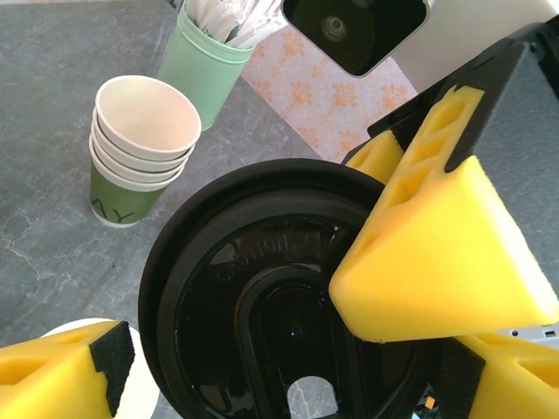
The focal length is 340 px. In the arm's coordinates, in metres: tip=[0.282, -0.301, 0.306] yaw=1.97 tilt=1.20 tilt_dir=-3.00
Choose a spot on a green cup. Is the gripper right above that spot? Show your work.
Green cup: pixel (203, 67)
Going straight down, the gripper lands at: (279, 337)
Offset right in the picture ≈ -0.010 m
Offset up in the picture ≈ 0.388 m
Picture right, in the arm's axes = (cos(yaw), sin(yaw)) = (cos(1.97), sin(1.97)) = (-0.389, 0.921)
Picture up, in the arm's axes = (-sin(yaw), cos(yaw)) = (-0.921, -0.389)
Move = offset right · picture right + offset up · picture up = -0.010 · (-0.389, 0.921) + 0.388 · (-0.921, -0.389) = (-0.353, -0.160) m
Target = tip + move = (0.282, -0.301) + (-0.353, -0.160) = (-0.071, -0.461) m
Length of the move = √((-0.353)² + (-0.160)²) = 0.388 m
Lined up (within 0.02 m)? 0.388 ≥ 0.02, so no
